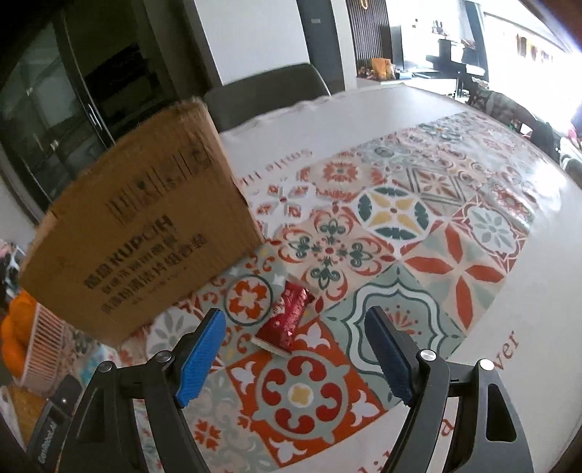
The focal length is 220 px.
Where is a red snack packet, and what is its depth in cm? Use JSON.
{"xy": [275, 336], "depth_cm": 16.3}
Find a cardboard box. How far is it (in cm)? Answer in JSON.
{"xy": [158, 217], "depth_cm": 14.4}
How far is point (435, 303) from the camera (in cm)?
16.4
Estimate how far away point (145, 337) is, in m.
0.19
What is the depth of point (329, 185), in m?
0.28
